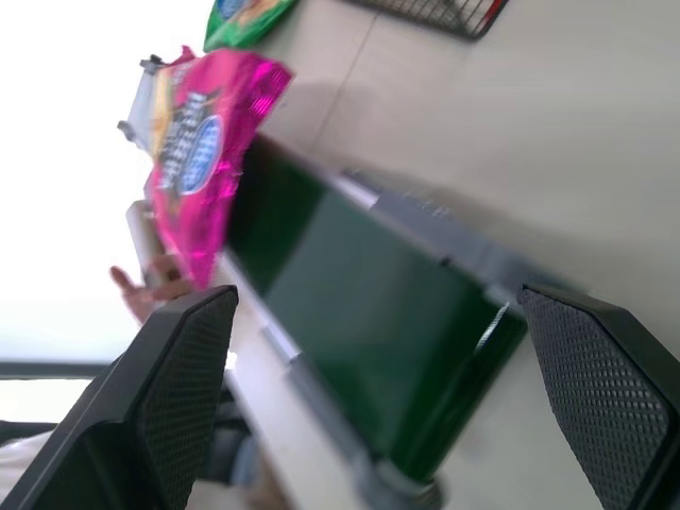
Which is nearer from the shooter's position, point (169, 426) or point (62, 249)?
point (169, 426)

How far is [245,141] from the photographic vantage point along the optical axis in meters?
0.261

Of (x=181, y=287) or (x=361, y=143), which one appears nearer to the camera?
(x=361, y=143)

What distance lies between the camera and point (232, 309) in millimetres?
100

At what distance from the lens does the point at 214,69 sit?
0.283 metres

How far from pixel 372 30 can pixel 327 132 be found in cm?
9.1

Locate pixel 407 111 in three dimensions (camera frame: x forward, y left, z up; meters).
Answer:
(0.288, -0.048, 0.102)

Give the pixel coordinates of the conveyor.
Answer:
(360, 352)

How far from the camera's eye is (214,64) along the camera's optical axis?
0.285 m

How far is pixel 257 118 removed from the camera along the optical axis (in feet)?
0.852

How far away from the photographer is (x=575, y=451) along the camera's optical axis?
0.260 ft

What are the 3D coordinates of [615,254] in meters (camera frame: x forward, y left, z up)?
(0.177, -0.119, 0.002)

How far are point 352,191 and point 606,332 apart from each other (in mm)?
149

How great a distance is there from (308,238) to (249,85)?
105 millimetres

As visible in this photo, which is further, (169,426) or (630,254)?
(630,254)

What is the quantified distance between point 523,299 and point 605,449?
0.037 m

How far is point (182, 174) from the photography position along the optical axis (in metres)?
0.296

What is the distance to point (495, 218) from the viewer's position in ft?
0.729
